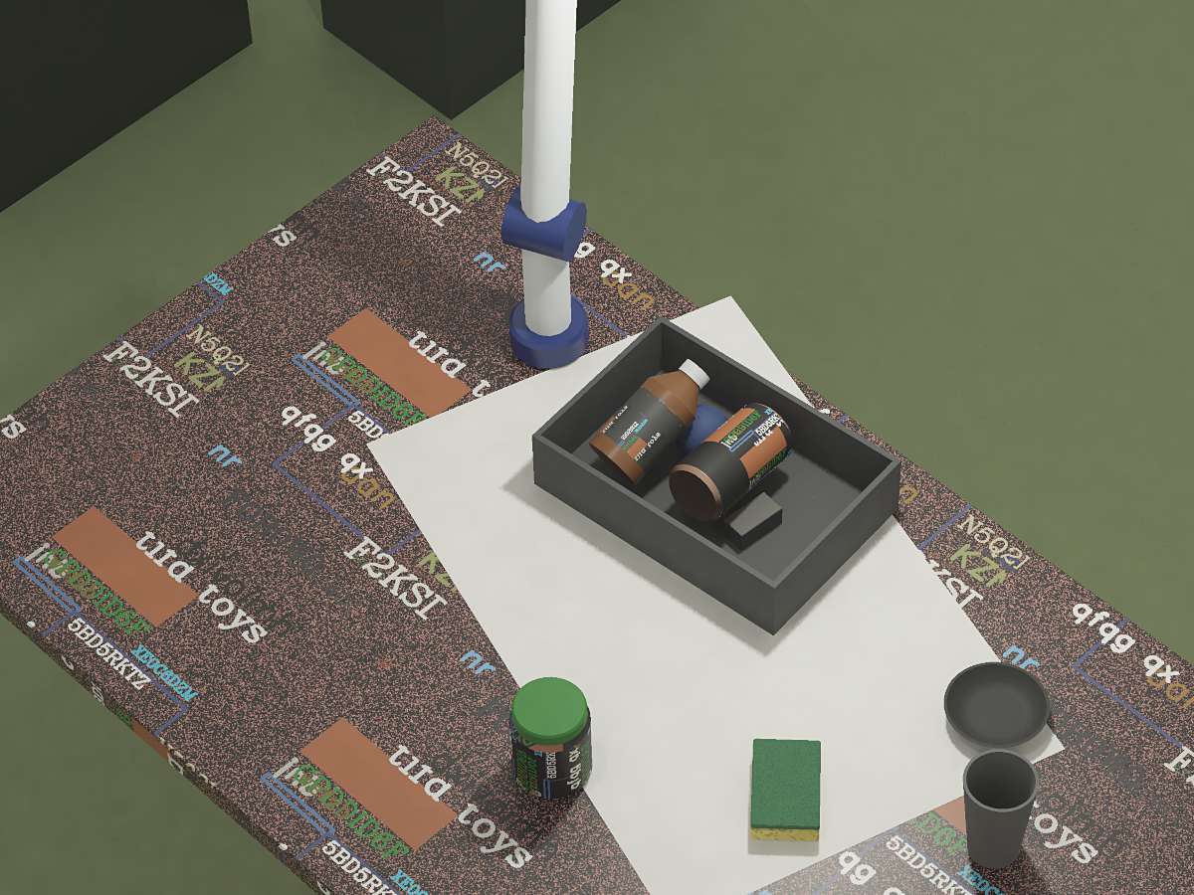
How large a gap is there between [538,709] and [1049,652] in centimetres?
51.0

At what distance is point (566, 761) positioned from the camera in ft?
11.159

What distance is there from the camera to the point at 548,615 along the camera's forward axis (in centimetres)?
358.6

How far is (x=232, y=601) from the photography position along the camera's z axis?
3604mm

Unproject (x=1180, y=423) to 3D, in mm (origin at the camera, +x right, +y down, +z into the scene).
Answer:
(753, -31, 4805)

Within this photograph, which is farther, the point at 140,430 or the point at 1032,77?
the point at 1032,77

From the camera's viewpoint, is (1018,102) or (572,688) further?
(1018,102)

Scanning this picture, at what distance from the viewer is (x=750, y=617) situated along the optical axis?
140.58 inches

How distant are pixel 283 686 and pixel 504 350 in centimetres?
46.7

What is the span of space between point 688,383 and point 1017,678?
17.10 inches

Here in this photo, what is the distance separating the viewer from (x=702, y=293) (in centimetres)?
496.4

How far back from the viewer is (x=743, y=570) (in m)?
3.524

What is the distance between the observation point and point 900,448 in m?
4.787

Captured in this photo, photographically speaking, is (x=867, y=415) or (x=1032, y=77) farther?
(x=1032, y=77)

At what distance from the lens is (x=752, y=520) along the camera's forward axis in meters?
3.620

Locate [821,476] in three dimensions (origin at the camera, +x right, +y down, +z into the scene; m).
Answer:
(0.222, 0.029, 3.684)

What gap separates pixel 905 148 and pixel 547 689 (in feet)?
6.215
